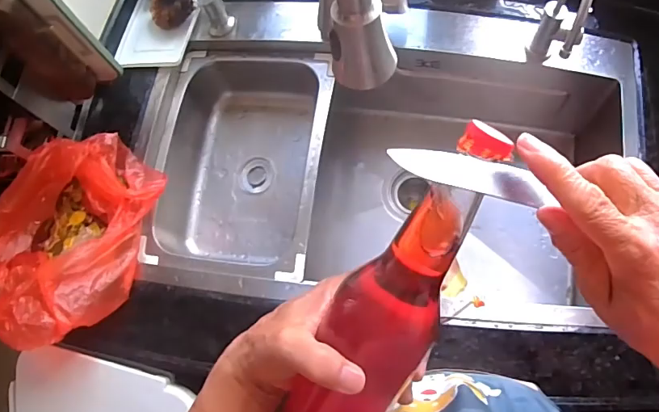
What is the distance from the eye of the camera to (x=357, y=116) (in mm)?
921

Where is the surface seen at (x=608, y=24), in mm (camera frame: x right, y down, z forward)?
(431, -307, 674)

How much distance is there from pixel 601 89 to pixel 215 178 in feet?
2.15

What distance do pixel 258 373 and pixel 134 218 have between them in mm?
424

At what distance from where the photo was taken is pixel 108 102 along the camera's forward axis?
78.8cm

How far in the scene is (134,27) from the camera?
793 millimetres

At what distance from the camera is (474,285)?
0.82 metres

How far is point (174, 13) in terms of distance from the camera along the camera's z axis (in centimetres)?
74.0

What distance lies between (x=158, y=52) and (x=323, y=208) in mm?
437

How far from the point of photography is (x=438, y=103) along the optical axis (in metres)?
0.84

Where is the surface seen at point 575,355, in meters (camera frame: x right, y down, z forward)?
(0.302, 0.191, 0.547)

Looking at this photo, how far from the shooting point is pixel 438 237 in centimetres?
27.4

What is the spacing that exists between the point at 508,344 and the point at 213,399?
38.3 centimetres

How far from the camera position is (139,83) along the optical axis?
77.2cm

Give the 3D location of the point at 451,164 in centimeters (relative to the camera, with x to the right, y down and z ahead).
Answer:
(6.2, -2.1, 24.8)

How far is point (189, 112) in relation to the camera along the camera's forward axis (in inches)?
33.63
